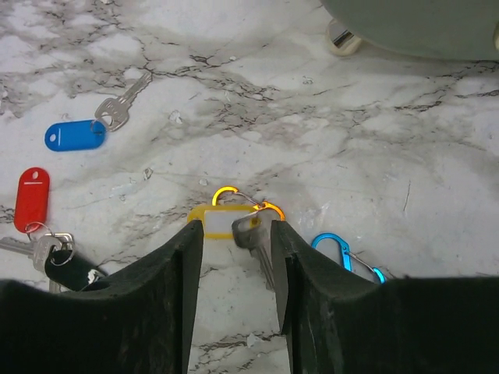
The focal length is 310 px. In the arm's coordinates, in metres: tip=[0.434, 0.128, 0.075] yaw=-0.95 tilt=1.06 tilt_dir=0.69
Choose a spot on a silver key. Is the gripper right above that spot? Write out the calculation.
Silver key: at (115, 108)
Going straight down, the gripper lands at: (249, 230)
Gap right in the image: about -0.101 m
Gap up in the image: about 0.092 m
Image right, in the arm's axes = (cos(yaw), sin(yaw)) = (cos(-0.95), sin(-0.95)) = (0.582, -0.813)
Image up, in the arm's axes = (-sin(yaw), cos(yaw)) = (0.813, 0.582)
Move = gap right * image right + gap up * image up = -0.101 * (0.582, -0.813) + 0.092 * (0.813, 0.582) = (0.016, 0.136) m
New position = tip + move = (0.434, 0.128) + (0.016, 0.136) = (0.450, 0.264) m
Distance to move = sqrt(0.016^2 + 0.136^2) = 0.137 m
Lined up (within 0.02 m)? 0.137 >= 0.02, so no
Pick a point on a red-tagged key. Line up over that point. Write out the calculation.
Red-tagged key: at (32, 202)
Going straight down, the gripper lands at: (249, 230)
Gap right in the image: about -0.159 m
Gap up in the image: about 0.022 m
Image right, in the arm's axes = (cos(yaw), sin(yaw)) = (cos(-0.95), sin(-0.95)) = (0.582, -0.813)
Image up, in the arm's axes = (-sin(yaw), cos(yaw)) = (0.813, 0.582)
Move = gap right * image right + gap up * image up = -0.159 * (0.582, -0.813) + 0.022 * (0.813, 0.582) = (-0.075, 0.142) m
New position = tip + move = (0.434, 0.128) + (-0.075, 0.142) = (0.359, 0.270) m
Distance to move = sqrt((-0.075)^2 + 0.142^2) = 0.161 m
Already lined up (within 0.02 m)? 0.161 >= 0.02, so no
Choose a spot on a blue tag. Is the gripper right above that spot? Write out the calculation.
Blue tag: at (76, 135)
Going straight down, the gripper lands at: (249, 230)
Gap right in the image: about -0.129 m
Gap up in the image: about 0.071 m
Image right, in the arm's axes = (cos(yaw), sin(yaw)) = (cos(-0.95), sin(-0.95)) = (0.582, -0.813)
Image up, in the arm's axes = (-sin(yaw), cos(yaw)) = (0.813, 0.582)
Move = gap right * image right + gap up * image up = -0.129 * (0.582, -0.813) + 0.071 * (0.813, 0.582) = (-0.017, 0.146) m
New position = tip + move = (0.434, 0.128) + (-0.017, 0.146) = (0.417, 0.274) m
Distance to move = sqrt((-0.017)^2 + 0.146^2) = 0.147 m
Lined up (within 0.02 m)? 0.147 >= 0.02, so no
